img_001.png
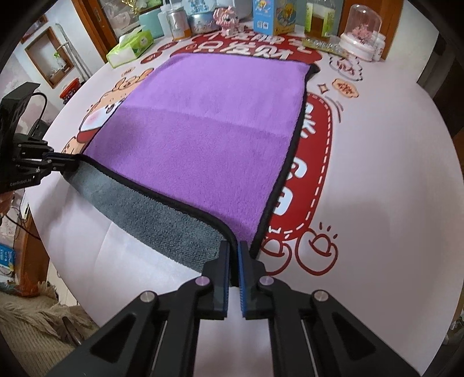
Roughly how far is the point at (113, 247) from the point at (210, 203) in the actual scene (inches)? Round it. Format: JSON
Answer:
{"result_in": 5}
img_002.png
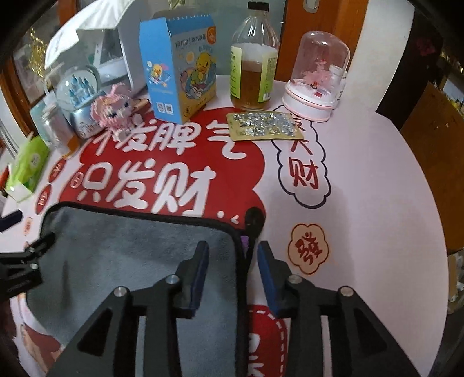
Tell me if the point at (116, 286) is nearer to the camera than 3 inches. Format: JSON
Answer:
{"result": false}
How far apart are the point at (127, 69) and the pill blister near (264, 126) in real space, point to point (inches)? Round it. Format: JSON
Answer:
{"result_in": 12}
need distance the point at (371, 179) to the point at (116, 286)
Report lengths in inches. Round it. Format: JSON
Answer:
{"result_in": 15}
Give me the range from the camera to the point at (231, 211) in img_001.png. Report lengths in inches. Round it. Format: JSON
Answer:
{"result_in": 6}
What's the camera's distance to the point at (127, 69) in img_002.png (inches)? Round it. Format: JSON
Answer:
{"result_in": 9}
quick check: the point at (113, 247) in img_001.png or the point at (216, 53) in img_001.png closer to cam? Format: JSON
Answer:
{"result": "point at (113, 247) in img_001.png"}
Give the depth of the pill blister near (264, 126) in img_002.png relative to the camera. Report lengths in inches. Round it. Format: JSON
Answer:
{"result_in": 10}
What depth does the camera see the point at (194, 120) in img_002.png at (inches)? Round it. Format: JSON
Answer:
{"result_in": 11}
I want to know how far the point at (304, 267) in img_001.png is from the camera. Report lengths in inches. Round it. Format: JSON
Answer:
{"result_in": 5}
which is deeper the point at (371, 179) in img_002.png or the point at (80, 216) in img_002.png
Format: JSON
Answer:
{"result": "point at (371, 179) in img_002.png"}
